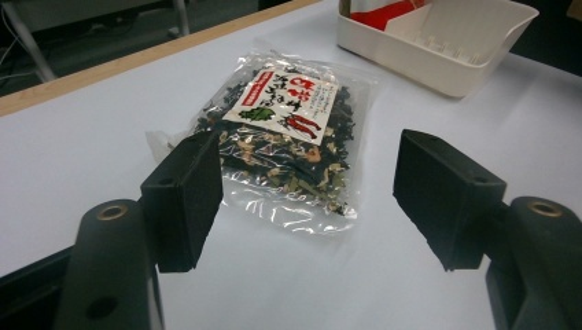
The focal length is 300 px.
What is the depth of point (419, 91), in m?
0.41
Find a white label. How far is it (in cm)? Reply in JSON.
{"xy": [283, 105], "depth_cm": 31.9}
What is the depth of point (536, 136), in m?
0.35
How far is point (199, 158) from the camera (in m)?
0.09
